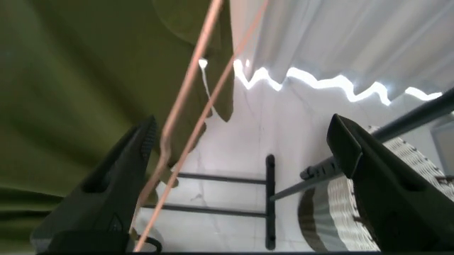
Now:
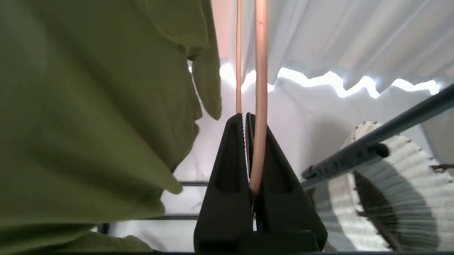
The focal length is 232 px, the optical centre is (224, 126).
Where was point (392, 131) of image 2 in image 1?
[389, 133]
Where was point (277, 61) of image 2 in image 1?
[286, 59]
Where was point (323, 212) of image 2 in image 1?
[320, 214]
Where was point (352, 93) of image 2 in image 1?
[363, 98]
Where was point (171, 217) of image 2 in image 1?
[168, 207]
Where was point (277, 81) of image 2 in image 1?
[285, 80]
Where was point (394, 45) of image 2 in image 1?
[410, 51]
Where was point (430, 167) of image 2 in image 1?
[435, 177]
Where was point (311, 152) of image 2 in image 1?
[314, 153]
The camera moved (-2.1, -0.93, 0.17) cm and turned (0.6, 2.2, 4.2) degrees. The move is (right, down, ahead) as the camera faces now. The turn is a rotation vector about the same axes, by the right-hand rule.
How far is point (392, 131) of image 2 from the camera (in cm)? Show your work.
In image 1: (389, 133)
Lens distortion: small
Corrected for the turn = (389, 133) rotated by (-0.6, -2.2, -4.2) degrees = (376, 124)
Disparity in x = 376 − 392 = -16 px
Pixels from centre = 376 − 224 = 152 px
Depth = (focal length × move right − pixels from centre × move ahead) ÷ disparity = (232 × (-2.1) − 152 × 0.17) ÷ (-16) = (-487.2 − 25.84) ÷ (-16) = -513.04 ÷ (-16) = 32.1 cm
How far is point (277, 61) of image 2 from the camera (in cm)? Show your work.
In image 1: (286, 59)
Lens distortion: small
Corrected for the turn = (286, 59) rotated by (-0.6, -2.2, -4.2) degrees = (271, 58)
Disparity in x = 271 − 277 = -6 px, too small to triangulate
Estimated depth ≈ 110.3 cm
